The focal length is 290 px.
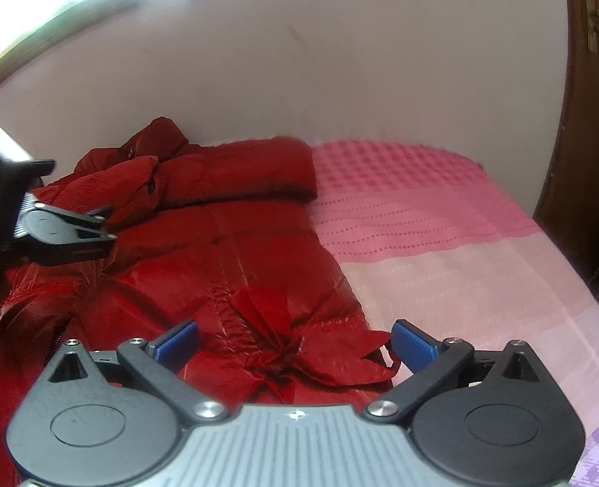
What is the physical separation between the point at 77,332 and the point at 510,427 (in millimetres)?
243

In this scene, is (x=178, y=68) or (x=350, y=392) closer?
(x=350, y=392)

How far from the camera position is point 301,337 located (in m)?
0.173

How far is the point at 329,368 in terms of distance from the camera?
0.489 feet

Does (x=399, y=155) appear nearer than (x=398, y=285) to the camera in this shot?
No

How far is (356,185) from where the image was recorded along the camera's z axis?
1.295 ft

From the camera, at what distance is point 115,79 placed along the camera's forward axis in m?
0.442

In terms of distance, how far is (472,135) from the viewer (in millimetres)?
519

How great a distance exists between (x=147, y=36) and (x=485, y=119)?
69.5 cm

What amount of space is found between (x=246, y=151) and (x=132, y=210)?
176 mm

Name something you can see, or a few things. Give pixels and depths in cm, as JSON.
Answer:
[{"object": "pale wall", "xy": [339, 67], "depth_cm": 46.3}, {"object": "pink textured bedspread", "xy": [418, 209], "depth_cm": 34.5}, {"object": "shiny red puffer jacket", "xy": [220, 257], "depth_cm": 24.8}, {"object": "tied red belt", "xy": [283, 356], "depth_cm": 15.9}]

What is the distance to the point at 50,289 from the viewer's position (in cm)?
20.8

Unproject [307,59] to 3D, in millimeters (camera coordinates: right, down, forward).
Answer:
(13, -329, 456)

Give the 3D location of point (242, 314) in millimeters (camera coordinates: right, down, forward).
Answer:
(-37, 46, 186)

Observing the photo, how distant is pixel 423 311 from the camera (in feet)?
0.731

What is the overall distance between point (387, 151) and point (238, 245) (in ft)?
1.140

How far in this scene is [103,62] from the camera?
416 mm

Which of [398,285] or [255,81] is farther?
[255,81]
